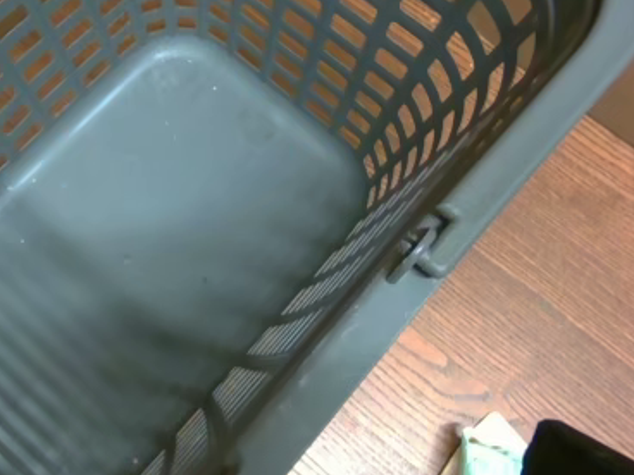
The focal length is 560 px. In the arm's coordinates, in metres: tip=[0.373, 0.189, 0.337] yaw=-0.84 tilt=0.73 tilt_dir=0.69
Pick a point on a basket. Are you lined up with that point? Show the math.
Basket: at (510, 129)
Going straight down, the gripper lands at: (227, 434)
Error right in the picture ≈ 0.079 m
Error up in the picture ≈ 0.084 m
Picture right, in the arm's axes = (cos(yaw), sin(yaw)) = (cos(-0.84), sin(-0.84)) = (0.667, -0.745)
Picture up, in the arm's axes = (-sin(yaw), cos(yaw)) = (0.745, 0.667)
Move = error right × picture right + error up × picture up = 0.079 × (0.667, -0.745) + 0.084 × (0.745, 0.667) = (0.115, -0.003) m
Target = tip + move = (0.373, 0.189) + (0.115, -0.003) = (0.488, 0.186) m
Length of the move = √(0.115² + (-0.003)²) = 0.115 m
Lined up (within 0.02 m)? 0.115 ≥ 0.02, so no
